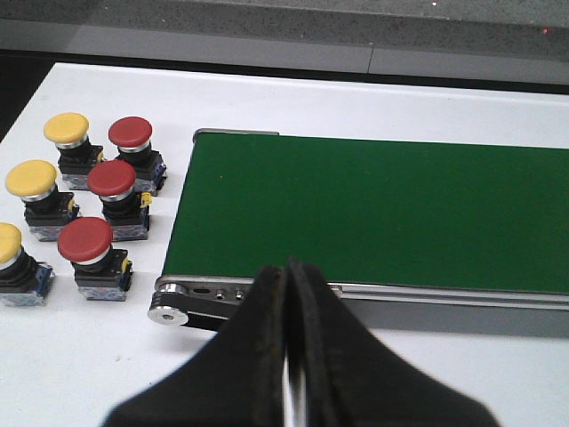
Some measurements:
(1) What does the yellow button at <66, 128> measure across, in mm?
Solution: Maybe 37 mm.
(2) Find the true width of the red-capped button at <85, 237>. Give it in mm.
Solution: Roughly 37 mm.
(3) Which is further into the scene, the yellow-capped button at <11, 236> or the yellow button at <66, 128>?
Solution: That would be the yellow button.
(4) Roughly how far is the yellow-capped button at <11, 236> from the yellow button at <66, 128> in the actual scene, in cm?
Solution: 11.5 cm
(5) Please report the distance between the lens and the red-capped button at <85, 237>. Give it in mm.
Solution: Looks like 318 mm.
